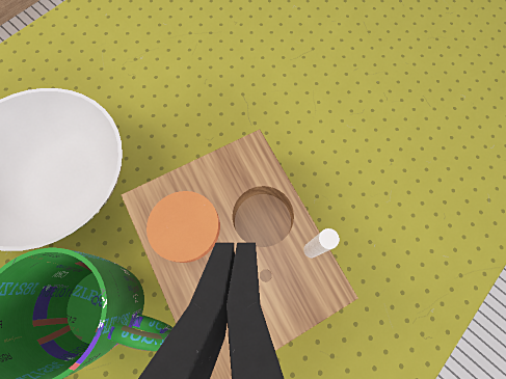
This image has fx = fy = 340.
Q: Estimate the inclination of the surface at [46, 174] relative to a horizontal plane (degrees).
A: 0°
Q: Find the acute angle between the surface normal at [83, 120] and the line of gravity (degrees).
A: 47°
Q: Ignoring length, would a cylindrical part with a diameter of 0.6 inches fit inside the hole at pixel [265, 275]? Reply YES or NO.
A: NO
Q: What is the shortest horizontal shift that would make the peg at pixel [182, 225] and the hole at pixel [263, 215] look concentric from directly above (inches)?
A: 2.2 inches
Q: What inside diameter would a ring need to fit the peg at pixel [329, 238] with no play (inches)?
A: 0.4 inches
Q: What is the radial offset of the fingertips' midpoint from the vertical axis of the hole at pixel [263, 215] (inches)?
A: 1.6 inches
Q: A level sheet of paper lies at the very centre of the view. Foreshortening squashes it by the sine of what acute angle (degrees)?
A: 75°
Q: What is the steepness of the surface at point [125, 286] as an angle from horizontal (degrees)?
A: 87°
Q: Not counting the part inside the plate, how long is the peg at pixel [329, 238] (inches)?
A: 2.6 inches
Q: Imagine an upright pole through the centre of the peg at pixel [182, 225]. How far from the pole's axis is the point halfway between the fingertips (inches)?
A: 2.2 inches
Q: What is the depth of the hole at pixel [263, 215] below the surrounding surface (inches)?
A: 1.0 inches
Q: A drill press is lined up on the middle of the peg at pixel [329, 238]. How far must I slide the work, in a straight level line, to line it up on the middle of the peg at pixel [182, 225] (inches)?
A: 3.6 inches
